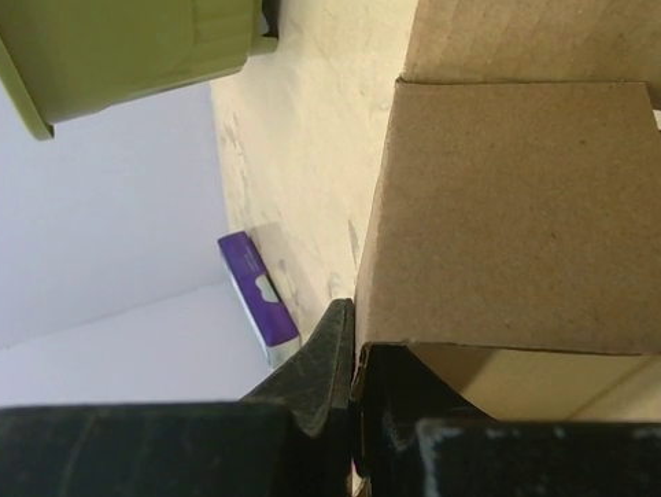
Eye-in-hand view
The distance between the lens and the point at <246, 8> is 33.3 centimeters.
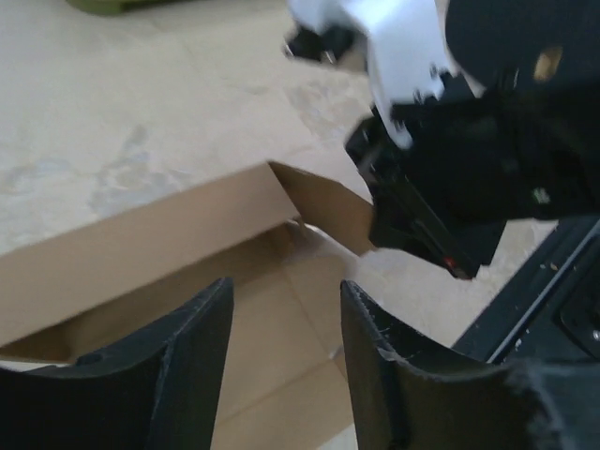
The distance between the lens and the point at <177, 177> is 32.9 centimeters.
